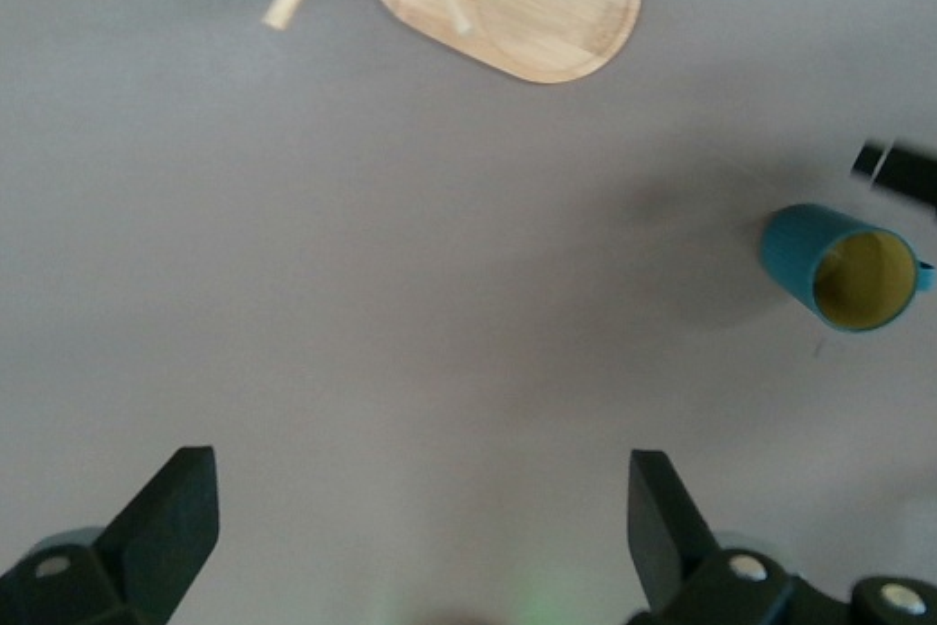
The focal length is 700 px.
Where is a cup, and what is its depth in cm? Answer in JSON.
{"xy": [851, 271], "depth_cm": 57.8}
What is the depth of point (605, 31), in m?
0.552
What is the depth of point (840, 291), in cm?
57.7
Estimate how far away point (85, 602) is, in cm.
9.8
